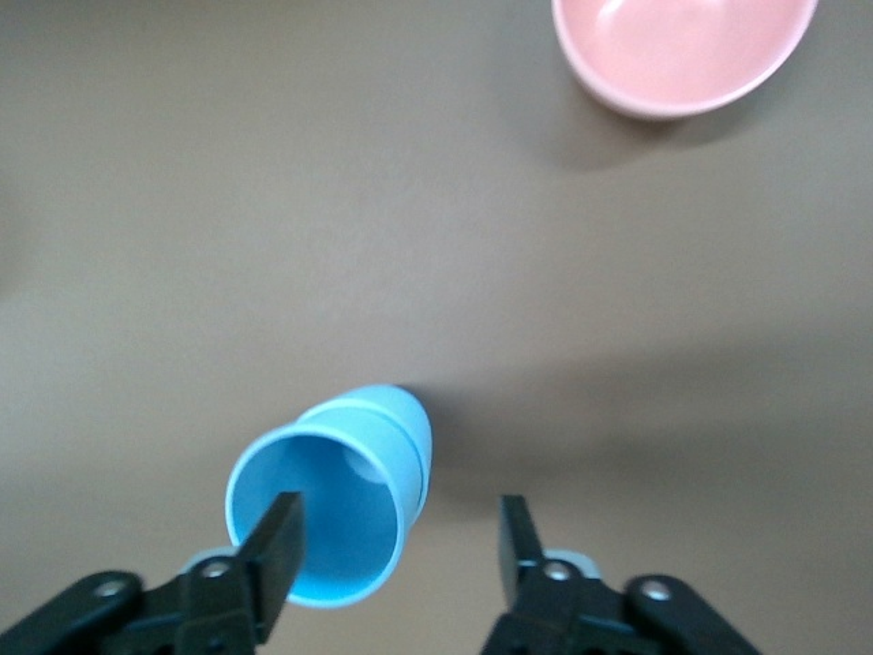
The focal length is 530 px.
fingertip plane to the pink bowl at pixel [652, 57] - 183 mm
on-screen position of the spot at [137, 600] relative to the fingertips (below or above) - below
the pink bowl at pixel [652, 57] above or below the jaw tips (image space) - above
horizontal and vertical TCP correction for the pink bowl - right 144 mm; up 207 mm
